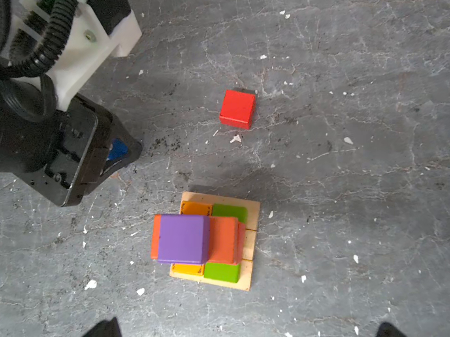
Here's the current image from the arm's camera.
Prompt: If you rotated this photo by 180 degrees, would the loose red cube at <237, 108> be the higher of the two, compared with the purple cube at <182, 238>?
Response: no

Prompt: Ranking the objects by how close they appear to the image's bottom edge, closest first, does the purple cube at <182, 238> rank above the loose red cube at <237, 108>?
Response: yes

